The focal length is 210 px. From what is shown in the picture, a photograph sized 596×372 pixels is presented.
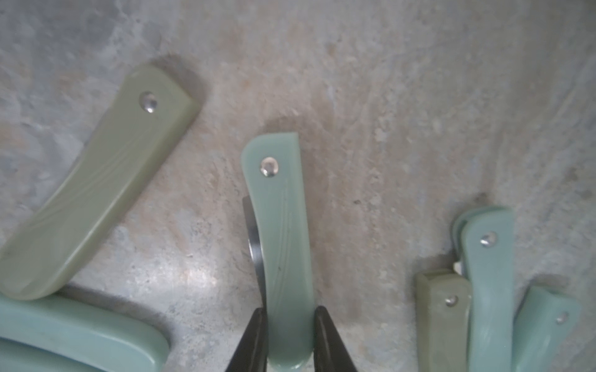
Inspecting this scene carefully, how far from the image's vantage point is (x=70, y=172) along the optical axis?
0.260ft

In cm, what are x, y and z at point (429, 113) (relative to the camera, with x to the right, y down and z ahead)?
(5.8, -3.1, 8.6)

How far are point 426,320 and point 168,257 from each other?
120 millimetres

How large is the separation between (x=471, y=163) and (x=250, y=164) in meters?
0.096

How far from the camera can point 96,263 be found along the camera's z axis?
9.1cm

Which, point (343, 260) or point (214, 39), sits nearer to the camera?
point (214, 39)

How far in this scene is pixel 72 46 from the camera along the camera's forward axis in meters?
0.075

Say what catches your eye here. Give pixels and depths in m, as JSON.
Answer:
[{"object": "pale teal fruit knife", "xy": [280, 225], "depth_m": 0.087}]

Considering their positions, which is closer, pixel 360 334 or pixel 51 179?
pixel 51 179

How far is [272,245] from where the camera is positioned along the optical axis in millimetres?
88

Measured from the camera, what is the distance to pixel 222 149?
0.277 ft

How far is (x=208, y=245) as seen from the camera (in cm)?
9.2

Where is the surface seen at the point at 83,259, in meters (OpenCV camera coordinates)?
(-0.086, 0.025, 0.086)

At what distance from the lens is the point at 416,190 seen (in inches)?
3.63

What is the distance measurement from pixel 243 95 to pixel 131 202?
0.061 m

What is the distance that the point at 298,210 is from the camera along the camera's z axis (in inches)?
3.38

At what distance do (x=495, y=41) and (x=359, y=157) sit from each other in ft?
0.219
